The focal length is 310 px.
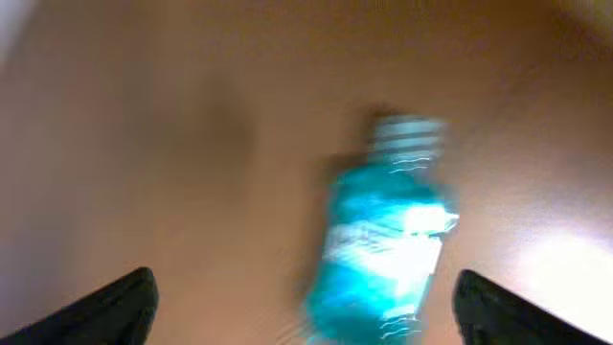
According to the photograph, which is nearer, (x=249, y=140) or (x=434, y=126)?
(x=434, y=126)

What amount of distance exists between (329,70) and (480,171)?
0.134 meters

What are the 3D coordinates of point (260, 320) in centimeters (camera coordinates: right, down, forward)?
(-3.7, 12.5, 26.1)

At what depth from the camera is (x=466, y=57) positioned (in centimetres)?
22.1

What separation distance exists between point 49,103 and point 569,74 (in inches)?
16.71

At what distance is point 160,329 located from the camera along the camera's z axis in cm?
27.9

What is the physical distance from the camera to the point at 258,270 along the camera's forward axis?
259 mm

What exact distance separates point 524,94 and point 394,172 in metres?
0.107

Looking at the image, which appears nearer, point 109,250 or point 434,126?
point 434,126

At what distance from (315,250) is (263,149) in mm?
91

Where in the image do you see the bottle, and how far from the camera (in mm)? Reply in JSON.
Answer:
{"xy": [383, 240], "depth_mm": 206}

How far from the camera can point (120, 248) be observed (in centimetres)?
28.2

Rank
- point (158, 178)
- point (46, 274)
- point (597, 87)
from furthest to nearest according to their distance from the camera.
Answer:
1. point (46, 274)
2. point (158, 178)
3. point (597, 87)

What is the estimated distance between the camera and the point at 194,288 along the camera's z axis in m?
0.270

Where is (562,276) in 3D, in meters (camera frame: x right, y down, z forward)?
(0.183, 0.074, 0.217)

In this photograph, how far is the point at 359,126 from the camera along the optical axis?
0.777ft

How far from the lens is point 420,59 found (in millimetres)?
226

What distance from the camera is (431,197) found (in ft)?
0.696
